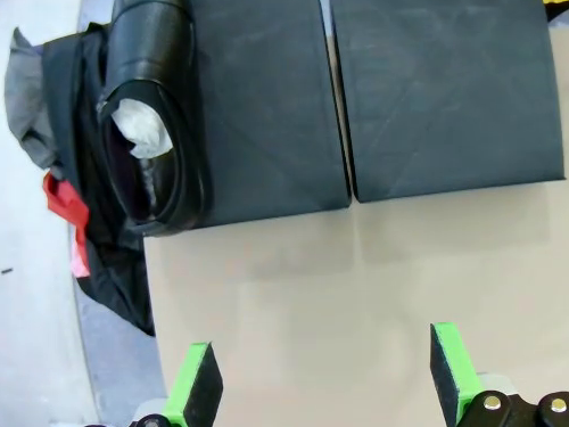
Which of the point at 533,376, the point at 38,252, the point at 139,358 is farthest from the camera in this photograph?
the point at 38,252

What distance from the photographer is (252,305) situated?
456mm

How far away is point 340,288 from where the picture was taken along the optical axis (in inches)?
17.28

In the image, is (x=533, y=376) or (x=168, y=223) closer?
(x=168, y=223)

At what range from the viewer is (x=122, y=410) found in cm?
144.1

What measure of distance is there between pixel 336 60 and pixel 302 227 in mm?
179

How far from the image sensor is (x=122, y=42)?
0.320 m

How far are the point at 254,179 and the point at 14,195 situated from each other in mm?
1717

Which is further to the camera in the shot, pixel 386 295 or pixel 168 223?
pixel 386 295

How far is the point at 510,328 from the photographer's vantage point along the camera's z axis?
0.401 metres

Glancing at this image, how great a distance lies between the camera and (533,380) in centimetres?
39.1

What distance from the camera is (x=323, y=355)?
1.438 feet

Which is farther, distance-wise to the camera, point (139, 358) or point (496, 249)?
point (139, 358)

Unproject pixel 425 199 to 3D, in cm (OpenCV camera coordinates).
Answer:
(15.1, -1.5, 42.7)

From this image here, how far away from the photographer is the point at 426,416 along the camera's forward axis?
0.413m

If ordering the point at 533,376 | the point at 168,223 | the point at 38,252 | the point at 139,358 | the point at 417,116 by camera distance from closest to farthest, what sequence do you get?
the point at 168,223, the point at 417,116, the point at 533,376, the point at 139,358, the point at 38,252

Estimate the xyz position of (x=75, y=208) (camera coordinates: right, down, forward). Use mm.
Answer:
(-471, -13, 853)

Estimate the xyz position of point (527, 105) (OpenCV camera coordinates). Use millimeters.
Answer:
(229, -106, 338)

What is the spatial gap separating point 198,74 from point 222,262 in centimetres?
20.7

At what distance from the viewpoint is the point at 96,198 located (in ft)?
2.823

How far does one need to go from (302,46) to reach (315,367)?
33.5 centimetres

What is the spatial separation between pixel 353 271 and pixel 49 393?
1727 mm

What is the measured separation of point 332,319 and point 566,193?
307 millimetres
